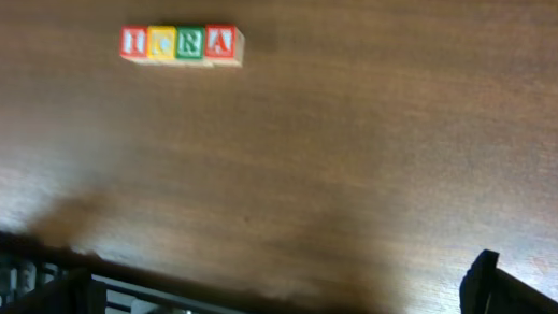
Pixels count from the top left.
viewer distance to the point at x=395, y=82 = 333 mm
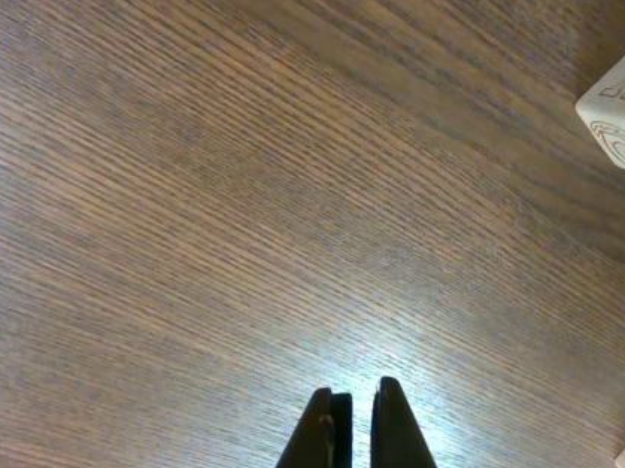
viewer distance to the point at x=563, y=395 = 194 mm
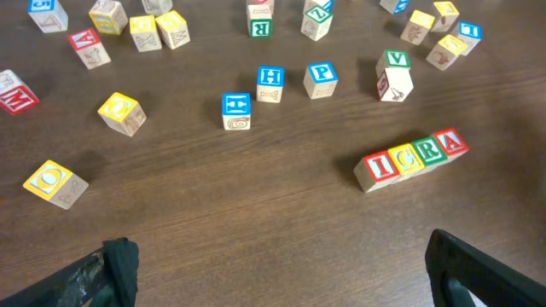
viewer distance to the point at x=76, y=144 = 299 mm
